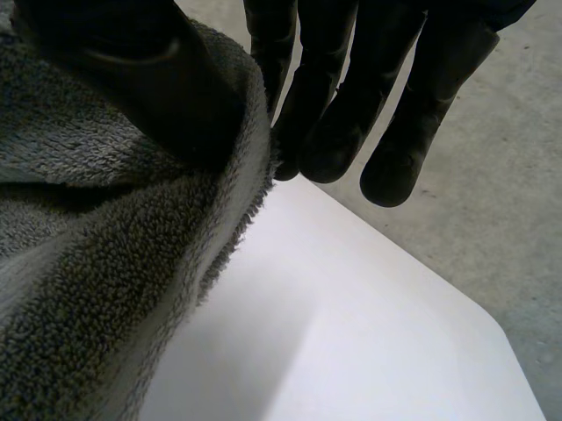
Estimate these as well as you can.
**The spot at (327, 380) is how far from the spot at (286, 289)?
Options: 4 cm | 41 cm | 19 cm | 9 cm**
9 cm

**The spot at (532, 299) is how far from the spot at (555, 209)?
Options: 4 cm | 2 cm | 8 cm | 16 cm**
16 cm

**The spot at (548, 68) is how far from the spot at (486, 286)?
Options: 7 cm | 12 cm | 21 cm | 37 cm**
37 cm

